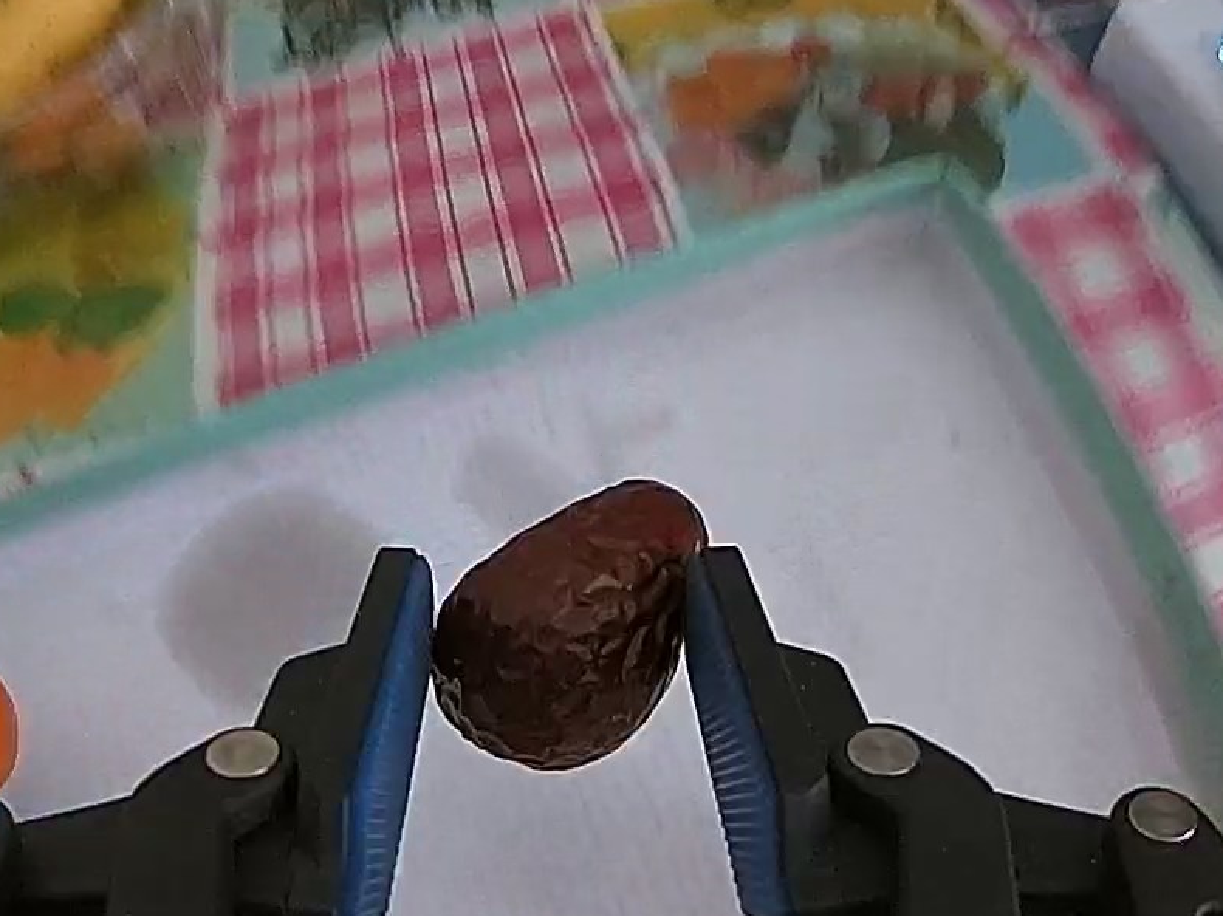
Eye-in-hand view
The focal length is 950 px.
Query: how long the wrinkled dark brown date in real life
Measure in centimeters.
Result: 4.3
